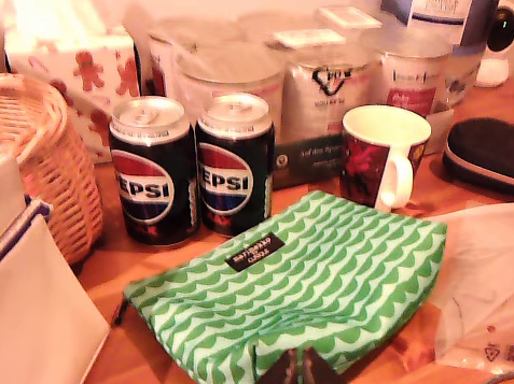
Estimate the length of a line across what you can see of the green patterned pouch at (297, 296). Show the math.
Physical size: about 22.5 cm
Edge pixels: (173, 359), (442, 223)
Apparent size = sqrt((442 - 173)^2 + (359 - 223)^2) = 301 px
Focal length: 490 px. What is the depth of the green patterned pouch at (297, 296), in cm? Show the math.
Depth = focal length * physical size / apparent size = 490 * 22.5 / 301 = 36.6 cm
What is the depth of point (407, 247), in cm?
36.6
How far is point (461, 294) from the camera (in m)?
0.401
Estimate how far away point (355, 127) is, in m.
0.475
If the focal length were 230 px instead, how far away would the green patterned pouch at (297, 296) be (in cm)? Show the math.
Depth = focal length * physical size / apparent size = 230 * 22.5 / 301 = 17.2 cm
